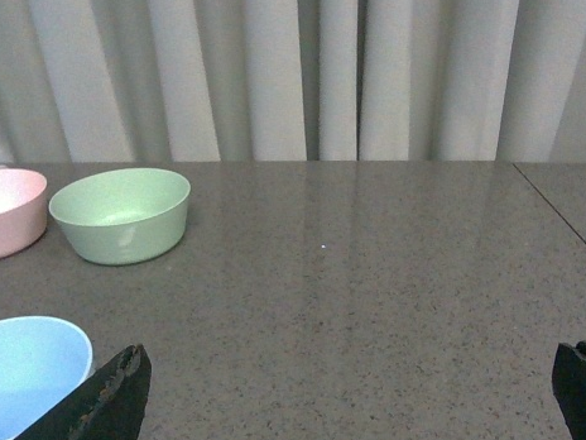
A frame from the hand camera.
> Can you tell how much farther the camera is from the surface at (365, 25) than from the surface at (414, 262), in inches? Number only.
5.9
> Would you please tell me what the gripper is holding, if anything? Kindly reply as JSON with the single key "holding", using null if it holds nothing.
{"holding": null}
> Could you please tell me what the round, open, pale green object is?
It is a pale green bowl.
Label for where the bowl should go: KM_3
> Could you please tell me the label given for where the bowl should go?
KM_3
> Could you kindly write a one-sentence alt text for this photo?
Pastel bowls sit on the left side of a speckled tabletop in front of a pale curtain, with dark gripper fingers at the lower edges.
